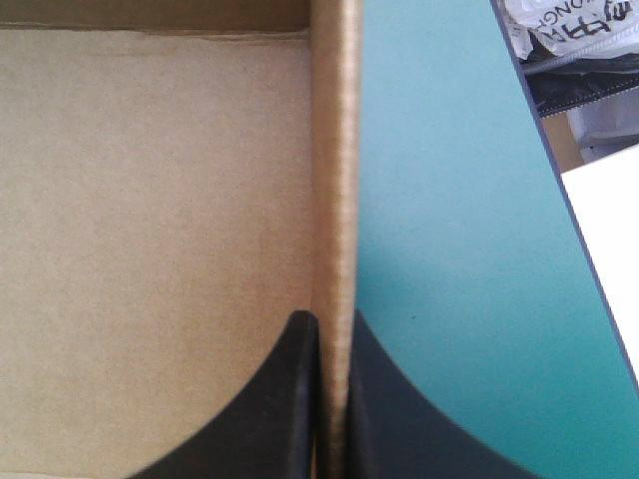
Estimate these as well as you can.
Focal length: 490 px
Query: Depth of the tray floor near column 150, row 199 from the viewer (centimeters)? Digits only.
Result: 17.5
Query: What's the camera depth reading for point column 71, row 417 (centimeters)? Digits only.
Result: 18.1
Query: Tell me: point column 84, row 241 or point column 449, row 433, which is nearer the camera?
Result: point column 449, row 433
Query: Determine whether point column 512, row 465 is positioned at a distance of less than 3 cm from the camera. Reply YES or NO.
Result: NO.
Query: Now determine: point column 143, row 234 or point column 228, row 421, which is farther from the camera?
Result: point column 143, row 234
